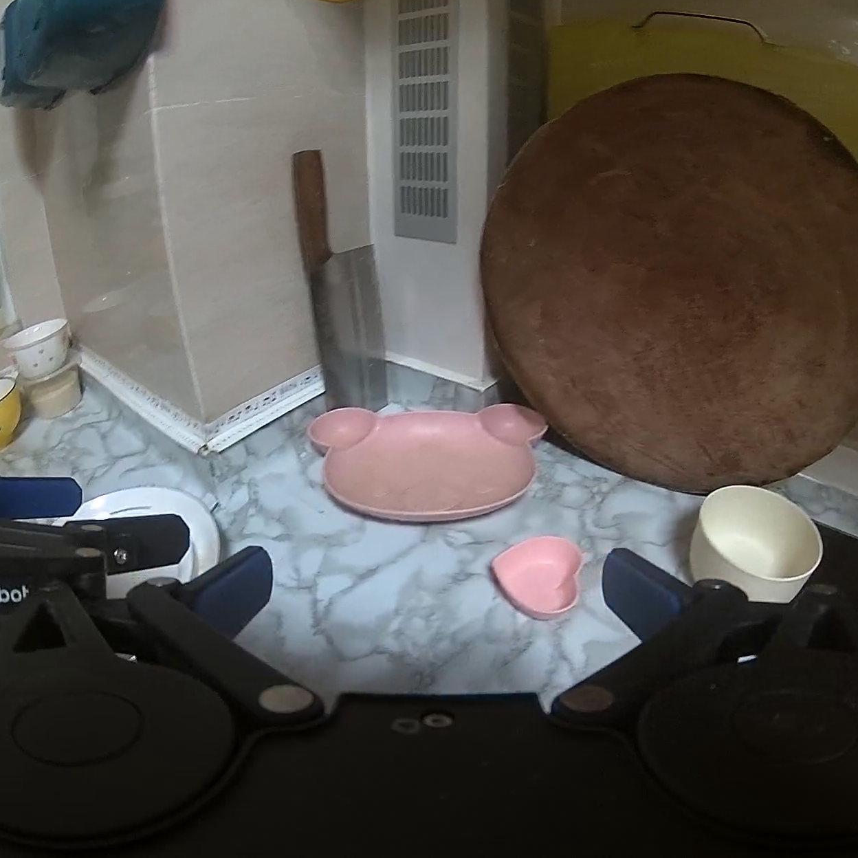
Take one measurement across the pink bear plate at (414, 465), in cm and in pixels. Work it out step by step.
Real size ≈ 19.4 cm
Edges: (324, 466), (534, 461)
Size in pixels = √((534 - 324)² + (466 - 461)²) = 210 px
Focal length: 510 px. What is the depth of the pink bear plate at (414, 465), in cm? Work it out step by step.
Depth = focal length · real size / size in pixels = 510 · 19.4 / 210 = 47.1 cm
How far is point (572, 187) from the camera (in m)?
0.368
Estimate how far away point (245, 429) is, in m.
0.464
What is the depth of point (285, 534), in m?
0.424
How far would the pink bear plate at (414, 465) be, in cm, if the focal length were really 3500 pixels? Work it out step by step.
Depth = focal length · real size / size in pixels = 3500 · 19.4 / 210 = 323.3 cm
